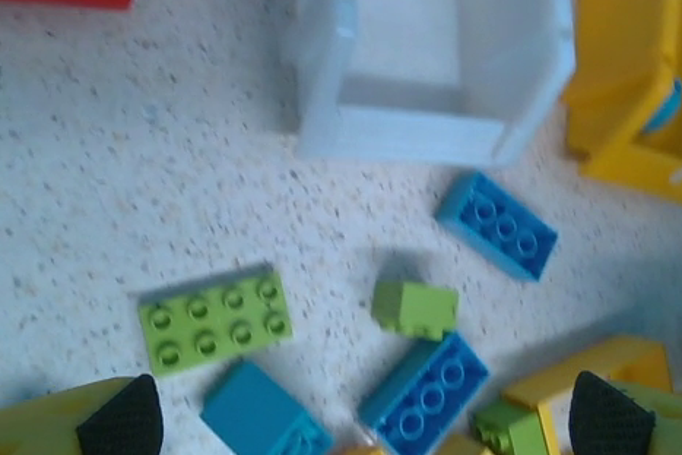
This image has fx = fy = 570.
Query: How wide is the blue brick near (412, 408), so I know how far to open the claw? I need it in metres.
Result: Probably around 0.04 meters.
Query: Along whichever side is longest, how long is the blue brick near (412, 408)? I need it in metres.
Result: It's about 0.06 meters long.
Query: What is the length of the lime green brick near (409, 309) at its widest or tallest, whichever is longer? I need it in metres.
Result: Looks like 0.04 meters.
Query: Does the blue brick near (412, 408) or the white bin near (428, 46) sit farther from the camera?
Result: That's the white bin.
